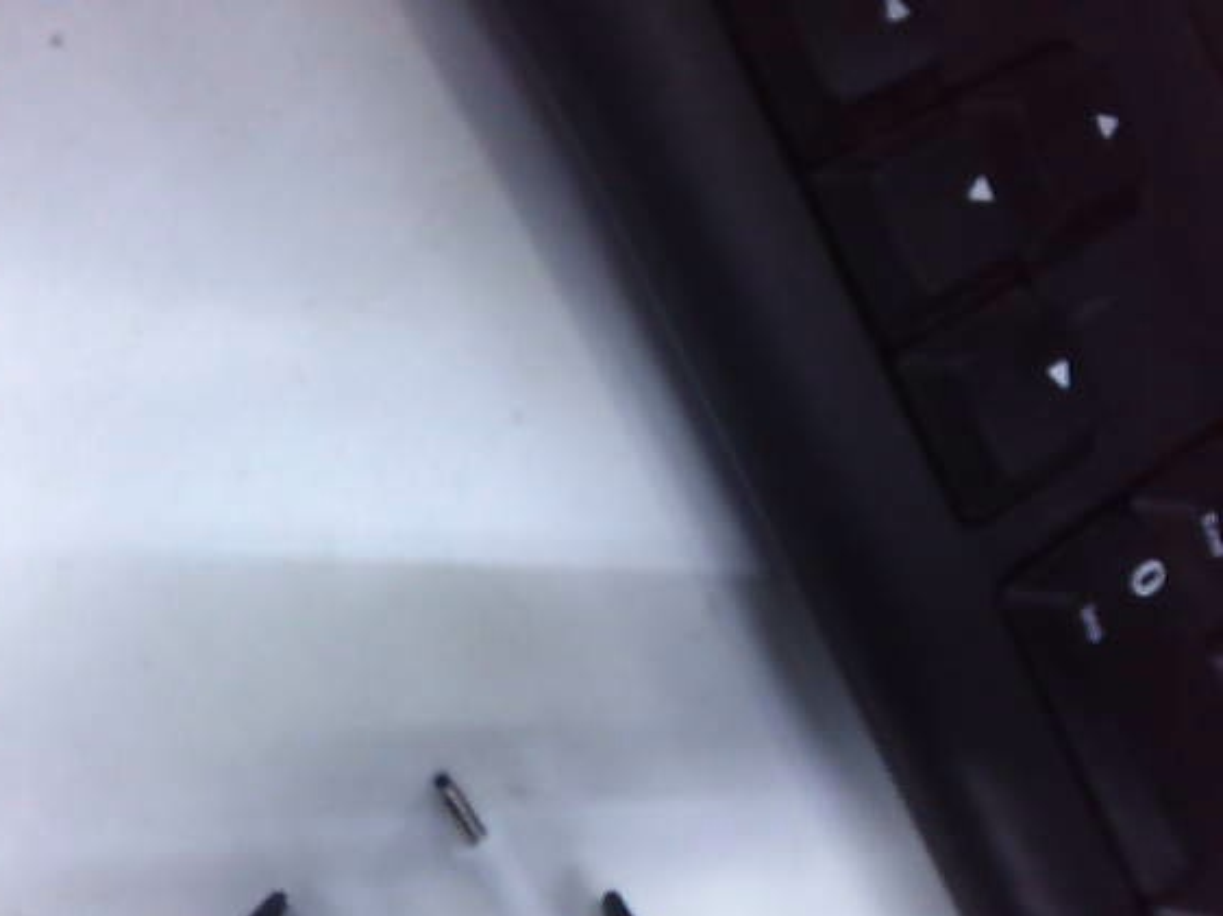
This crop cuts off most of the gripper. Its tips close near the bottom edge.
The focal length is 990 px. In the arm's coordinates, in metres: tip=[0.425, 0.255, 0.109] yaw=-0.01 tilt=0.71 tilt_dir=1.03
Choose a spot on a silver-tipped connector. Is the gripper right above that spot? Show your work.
Silver-tipped connector: at (458, 808)
Going straight down, the gripper lands at: (414, 869)
Gap right in the image ≈ 0.004 m
Gap up in the image ≈ 0.006 m
Image right, in the arm's axes = (cos(yaw), sin(yaw)) = (cos(-0.01), sin(-0.01)) = (1.000, -0.010)
Image up, in the arm's axes = (-sin(yaw), cos(yaw)) = (0.010, 1.000)
Move = gap right × image right + gap up × image up = 0.004 × (1.000, -0.010) + 0.006 × (0.010, 1.000) = (0.004, 0.006) m
Goal = tip + move = (0.425, 0.255) + (0.004, 0.006) = (0.429, 0.261) m
Distance to move = √(0.004² + 0.006²) = 0.007 m
Lined up (within 0.02 m)? 0.007 < 0.02, so yes
